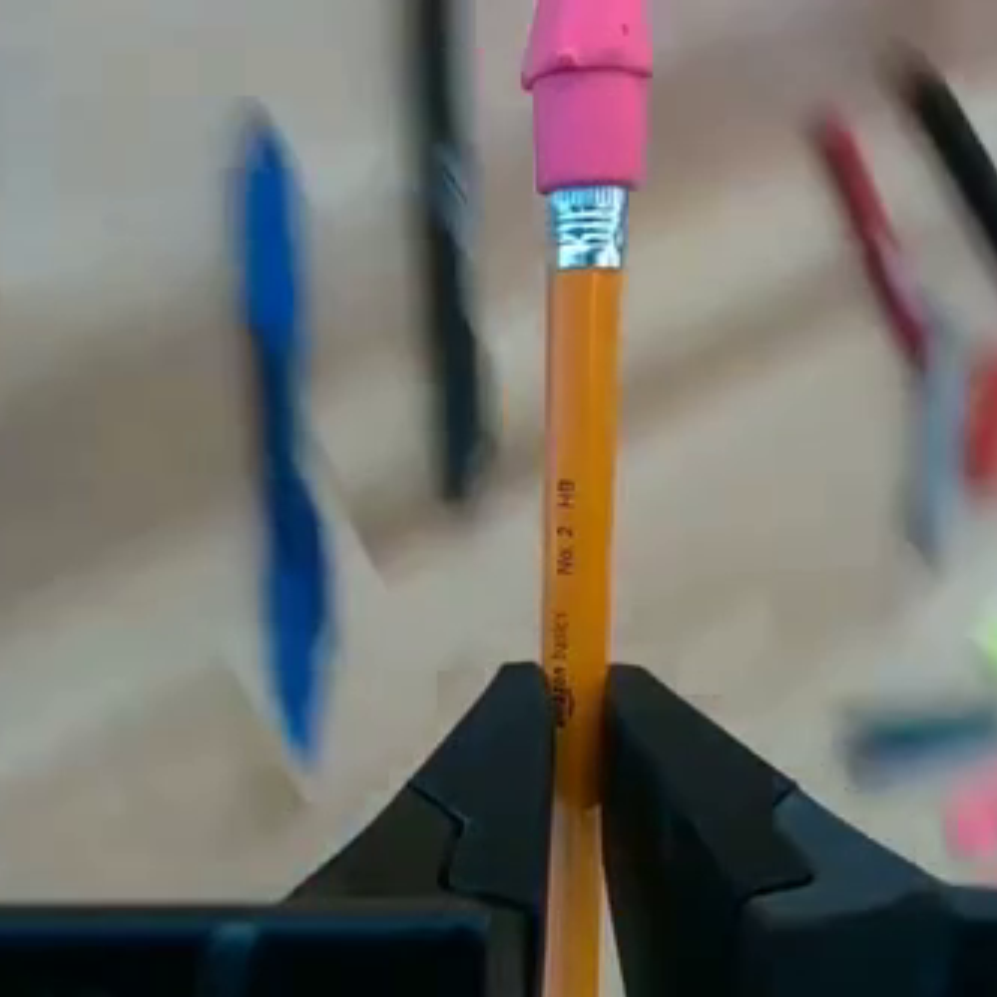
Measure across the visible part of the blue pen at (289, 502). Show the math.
Real size ≈ 14.7 cm
Edge pixels: (261, 114), (309, 765)
Size in the image = √((309 − 261)² + (765 − 114)²) = 653 px
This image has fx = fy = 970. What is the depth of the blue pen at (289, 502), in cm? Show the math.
Depth = focal length × real size / size in the image = 970 × 14.7 / 653 = 21.8 cm
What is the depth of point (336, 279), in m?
0.214
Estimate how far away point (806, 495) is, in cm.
30.1
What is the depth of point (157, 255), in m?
0.195
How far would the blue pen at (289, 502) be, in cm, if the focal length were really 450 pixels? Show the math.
Depth = focal length × real size / size in the image = 450 × 14.7 / 653 = 10.1 cm
